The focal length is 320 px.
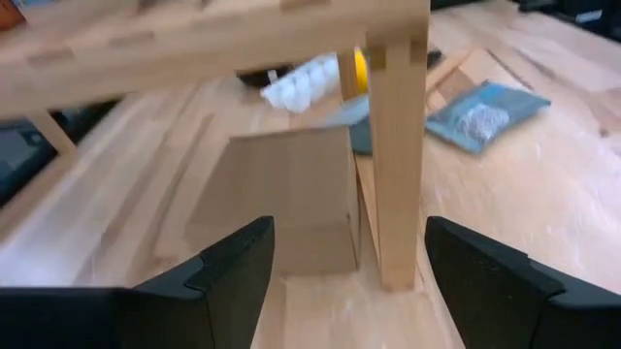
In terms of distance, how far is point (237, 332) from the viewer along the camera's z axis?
0.073 m

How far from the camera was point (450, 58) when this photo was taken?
0.423 meters

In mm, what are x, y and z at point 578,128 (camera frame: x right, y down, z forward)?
(240, -45, 281)

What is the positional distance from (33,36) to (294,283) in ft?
0.614

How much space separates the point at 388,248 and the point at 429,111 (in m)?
0.224

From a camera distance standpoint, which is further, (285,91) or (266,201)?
(285,91)

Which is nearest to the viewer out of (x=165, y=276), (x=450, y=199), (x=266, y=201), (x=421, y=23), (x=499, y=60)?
(x=165, y=276)

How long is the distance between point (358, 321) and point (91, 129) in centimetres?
49.6

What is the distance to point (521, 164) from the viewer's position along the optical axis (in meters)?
0.261

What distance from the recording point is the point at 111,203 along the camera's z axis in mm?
328

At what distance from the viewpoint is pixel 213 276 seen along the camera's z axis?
0.209ft

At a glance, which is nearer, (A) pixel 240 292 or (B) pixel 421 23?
(A) pixel 240 292

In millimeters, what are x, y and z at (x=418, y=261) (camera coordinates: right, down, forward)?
(71, 56, 211)

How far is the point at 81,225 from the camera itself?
0.309m

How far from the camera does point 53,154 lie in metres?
0.417

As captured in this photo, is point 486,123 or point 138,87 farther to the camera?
point 486,123

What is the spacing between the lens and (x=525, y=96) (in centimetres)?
29.7

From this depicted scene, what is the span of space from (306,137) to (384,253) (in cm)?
12.0

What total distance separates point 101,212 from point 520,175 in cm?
39.2

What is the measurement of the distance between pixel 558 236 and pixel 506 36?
36.7 cm

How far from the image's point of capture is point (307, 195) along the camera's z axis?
20.7 centimetres

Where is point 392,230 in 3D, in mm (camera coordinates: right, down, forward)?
(41, 27, 163)

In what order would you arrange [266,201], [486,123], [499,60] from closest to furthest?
[266,201] → [486,123] → [499,60]
